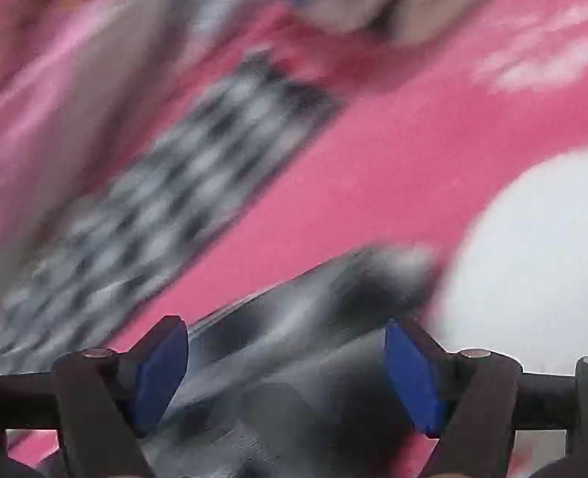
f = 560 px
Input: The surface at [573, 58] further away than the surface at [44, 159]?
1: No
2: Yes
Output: 1
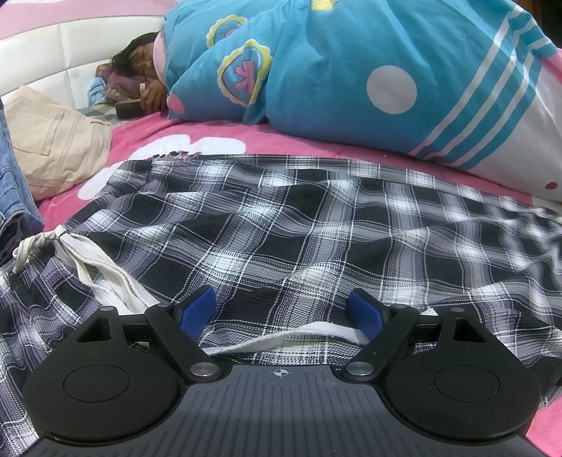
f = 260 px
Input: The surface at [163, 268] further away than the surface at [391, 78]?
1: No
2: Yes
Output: 1
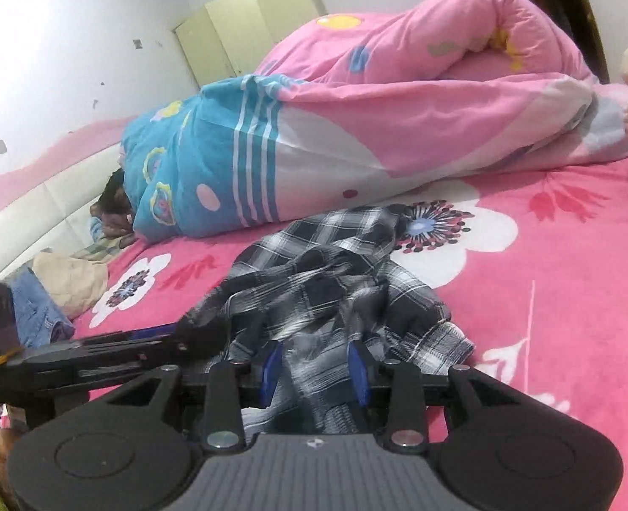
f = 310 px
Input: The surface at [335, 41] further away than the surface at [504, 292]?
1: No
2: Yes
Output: 2
